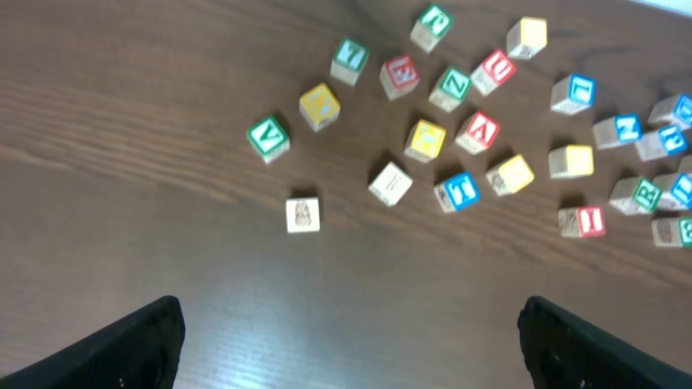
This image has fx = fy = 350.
(1) What's the left/right, up/down, in/out move that gets the jaws onto the yellow-topped cube at pixel <527, 37>?
Solution: right: 196 mm; up: 59 mm; forward: 351 mm
(2) Would lining up on the yellow cube at pixel <320, 107> mean heading right? Reply YES or NO.
Solution: NO
(3) How far past the fingertips, in the pointing direction, is the yellow block at pixel <515, 171>?
Solution: ~267 mm
(4) How far left/right must the TCP travel to sit in line with the yellow block at pixel <515, 171>?
Solution: right: 173 mm
(5) How far is the yellow cube at pixel <320, 107> from me, looking through this camera?
Solution: ~346 mm
